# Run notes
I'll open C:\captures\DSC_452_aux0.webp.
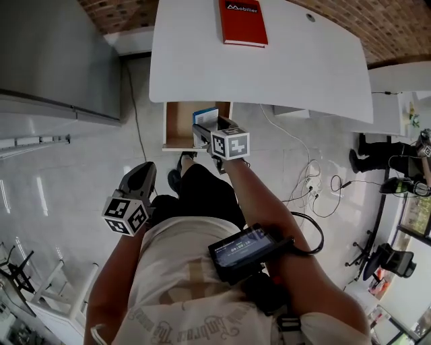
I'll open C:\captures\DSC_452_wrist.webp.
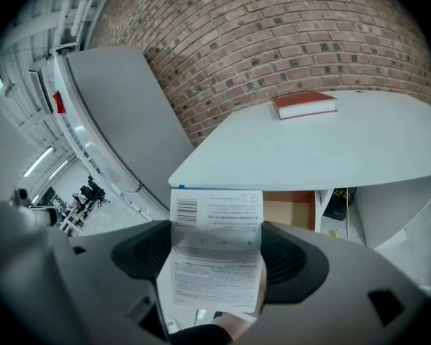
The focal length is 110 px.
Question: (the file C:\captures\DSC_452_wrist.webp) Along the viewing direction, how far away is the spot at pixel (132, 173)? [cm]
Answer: 47.3 cm

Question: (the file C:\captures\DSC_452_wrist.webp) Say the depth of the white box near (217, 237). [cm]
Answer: 8.6 cm

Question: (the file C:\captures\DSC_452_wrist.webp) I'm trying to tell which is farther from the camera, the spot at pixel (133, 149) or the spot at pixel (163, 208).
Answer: the spot at pixel (163, 208)

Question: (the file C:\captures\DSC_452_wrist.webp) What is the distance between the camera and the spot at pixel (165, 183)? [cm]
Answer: 63.7 cm

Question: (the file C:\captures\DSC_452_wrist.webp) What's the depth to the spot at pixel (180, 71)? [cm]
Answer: 55.9 cm

